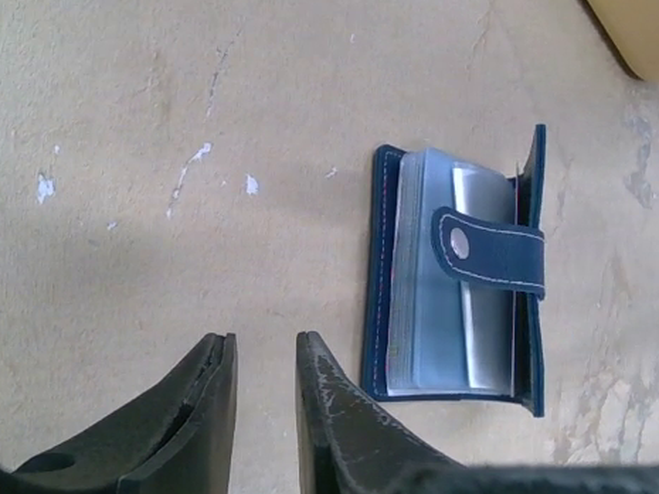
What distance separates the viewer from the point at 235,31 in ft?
0.721

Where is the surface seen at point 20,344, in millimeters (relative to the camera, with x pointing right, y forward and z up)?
(-89, 170, -28)

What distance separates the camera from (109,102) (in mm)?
190

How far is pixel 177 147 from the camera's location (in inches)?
8.00

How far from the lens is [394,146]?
0.262 m

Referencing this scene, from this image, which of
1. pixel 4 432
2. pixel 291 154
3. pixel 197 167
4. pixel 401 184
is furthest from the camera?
pixel 401 184

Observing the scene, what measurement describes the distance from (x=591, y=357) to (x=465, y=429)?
10.4cm

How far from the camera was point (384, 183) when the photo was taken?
0.250m

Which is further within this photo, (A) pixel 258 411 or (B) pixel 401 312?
(B) pixel 401 312

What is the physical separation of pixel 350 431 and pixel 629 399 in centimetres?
32.6

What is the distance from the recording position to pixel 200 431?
0.090 m

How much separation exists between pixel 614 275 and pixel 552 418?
9.7 cm

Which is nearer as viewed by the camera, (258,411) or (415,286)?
(258,411)

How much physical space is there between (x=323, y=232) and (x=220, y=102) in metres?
0.063

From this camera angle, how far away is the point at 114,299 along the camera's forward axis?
18.7 centimetres

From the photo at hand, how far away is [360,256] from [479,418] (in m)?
0.100

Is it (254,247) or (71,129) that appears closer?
(71,129)

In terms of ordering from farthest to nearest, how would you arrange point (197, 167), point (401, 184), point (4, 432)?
point (401, 184)
point (197, 167)
point (4, 432)

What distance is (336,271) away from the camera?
0.786ft

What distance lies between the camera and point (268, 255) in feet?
0.727

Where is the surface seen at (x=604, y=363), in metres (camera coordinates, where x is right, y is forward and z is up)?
(0.152, 0.344, -0.064)

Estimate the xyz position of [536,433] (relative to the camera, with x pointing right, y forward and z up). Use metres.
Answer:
(0.102, 0.306, -0.092)

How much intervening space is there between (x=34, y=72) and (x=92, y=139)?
25mm
